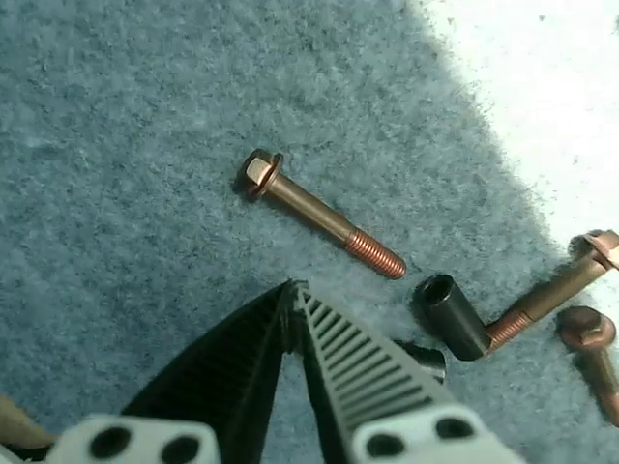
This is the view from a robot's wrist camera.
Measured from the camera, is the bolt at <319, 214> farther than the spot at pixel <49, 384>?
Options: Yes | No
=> No
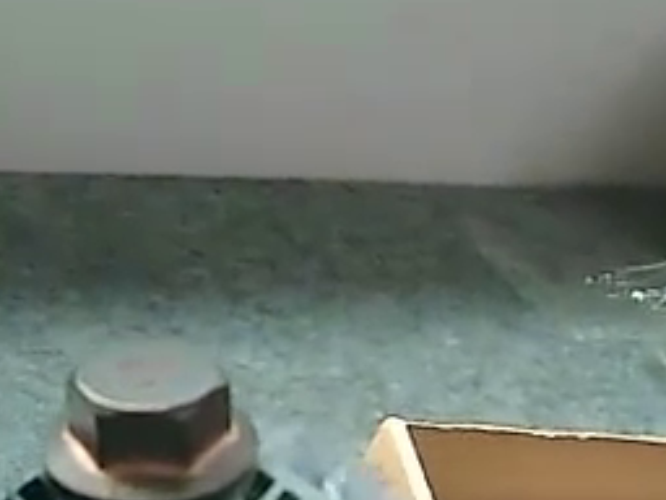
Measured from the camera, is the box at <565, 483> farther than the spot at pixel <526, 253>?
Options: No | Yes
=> No
